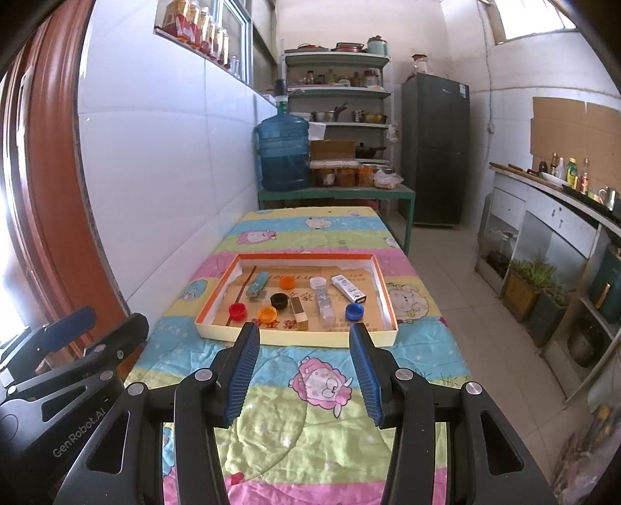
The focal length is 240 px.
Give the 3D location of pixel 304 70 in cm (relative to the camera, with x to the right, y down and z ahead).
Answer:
(-2.0, -200.0, 185.1)

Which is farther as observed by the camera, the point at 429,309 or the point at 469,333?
the point at 469,333

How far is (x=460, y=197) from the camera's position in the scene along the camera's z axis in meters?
1.929

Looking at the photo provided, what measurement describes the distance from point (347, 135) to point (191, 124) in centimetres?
202.3

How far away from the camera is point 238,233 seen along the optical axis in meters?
0.733

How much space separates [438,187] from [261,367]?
2.233 m

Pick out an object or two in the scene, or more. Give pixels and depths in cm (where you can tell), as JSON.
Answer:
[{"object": "gold box", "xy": [300, 309], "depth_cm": 37.6}, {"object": "white cap", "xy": [317, 282], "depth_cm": 44.8}, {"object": "clear box", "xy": [324, 305]}, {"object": "red cap", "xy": [238, 311], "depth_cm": 39.0}, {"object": "table", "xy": [295, 424], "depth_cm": 22.9}, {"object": "blue cap", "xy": [355, 311], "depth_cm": 38.9}]

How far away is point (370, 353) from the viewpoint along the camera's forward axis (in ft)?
0.303

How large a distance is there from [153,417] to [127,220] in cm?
36.4

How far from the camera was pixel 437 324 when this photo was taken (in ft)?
1.145

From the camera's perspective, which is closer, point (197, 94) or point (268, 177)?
point (197, 94)

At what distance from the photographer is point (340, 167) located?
1158mm

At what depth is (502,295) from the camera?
108.3cm

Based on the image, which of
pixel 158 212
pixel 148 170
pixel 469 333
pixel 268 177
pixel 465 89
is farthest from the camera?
pixel 465 89

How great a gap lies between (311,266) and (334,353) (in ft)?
0.784

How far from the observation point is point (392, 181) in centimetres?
114.6

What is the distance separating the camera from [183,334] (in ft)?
1.160

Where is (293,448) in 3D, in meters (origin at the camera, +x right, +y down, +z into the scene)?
(-0.014, 0.195, 0.202)
